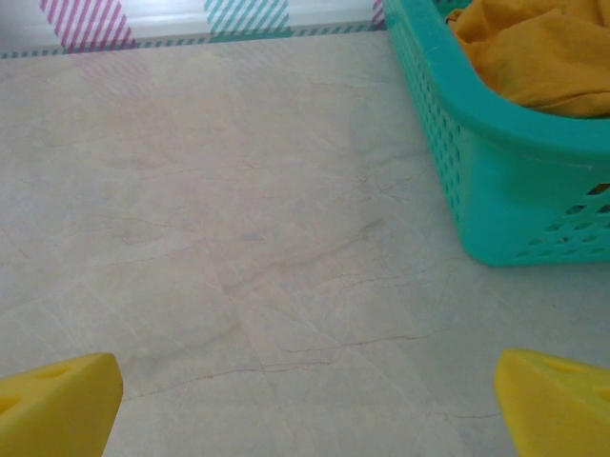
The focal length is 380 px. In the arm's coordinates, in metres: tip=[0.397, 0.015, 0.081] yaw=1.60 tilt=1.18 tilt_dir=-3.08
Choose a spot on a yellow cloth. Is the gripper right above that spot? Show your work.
Yellow cloth: pixel (538, 51)
Where the gripper would land: (319, 436)
Error right in the image ≈ 0.119 m
Error up in the image ≈ 0.155 m
Image right, in the arm's axes = (cos(yaw), sin(yaw)) = (cos(1.60), sin(1.60)) = (-0.029, 1.000)
Image up, in the arm's axes = (-sin(yaw), cos(yaw)) = (-1.000, -0.029)
Move = error right × image right + error up × image up = 0.119 × (-0.029, 1.000) + 0.155 × (-1.000, -0.029) = (-0.158, 0.115) m
New position = tip + move = (0.397, 0.015) + (-0.158, 0.115) = (0.239, 0.130) m
Length of the move = √((-0.158)² + 0.115²) = 0.195 m
Lined up (within 0.02 m)? 0.195 ≥ 0.02, so no
